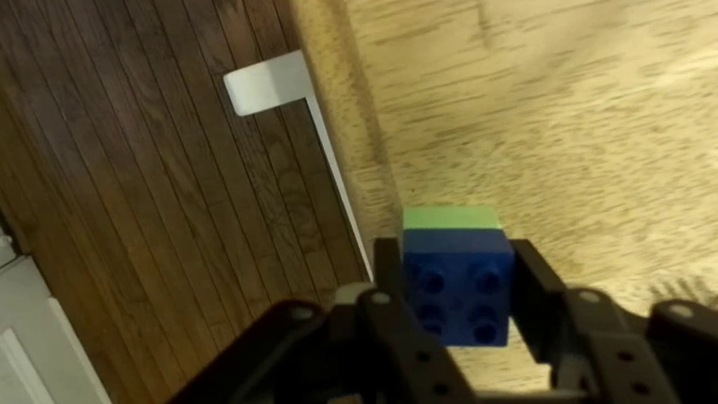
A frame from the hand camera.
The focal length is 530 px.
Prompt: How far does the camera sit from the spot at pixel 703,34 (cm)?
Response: 16.6

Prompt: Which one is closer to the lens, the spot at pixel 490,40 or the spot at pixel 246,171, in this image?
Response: spot at pixel 490,40

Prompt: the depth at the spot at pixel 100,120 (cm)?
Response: 119.4

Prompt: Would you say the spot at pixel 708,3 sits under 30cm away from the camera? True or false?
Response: True

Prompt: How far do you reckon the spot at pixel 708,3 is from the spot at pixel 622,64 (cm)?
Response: 2.9

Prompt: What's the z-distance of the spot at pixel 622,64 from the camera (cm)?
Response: 17.0

